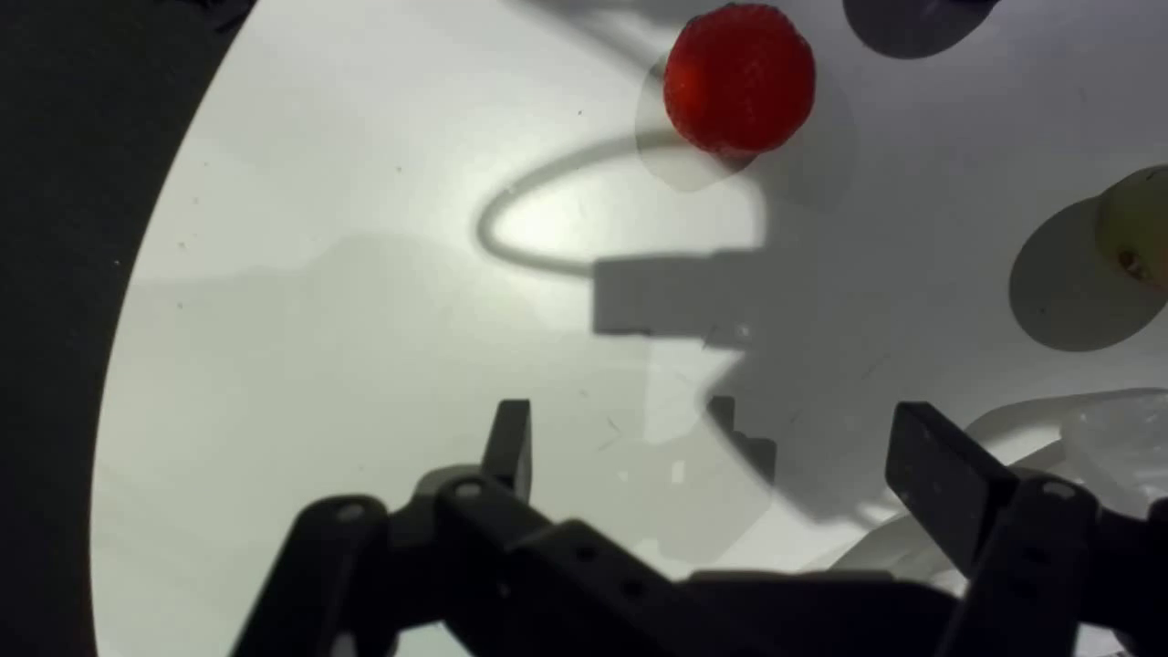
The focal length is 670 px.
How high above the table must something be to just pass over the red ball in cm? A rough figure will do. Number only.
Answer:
4
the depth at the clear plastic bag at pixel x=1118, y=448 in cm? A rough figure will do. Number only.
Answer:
21
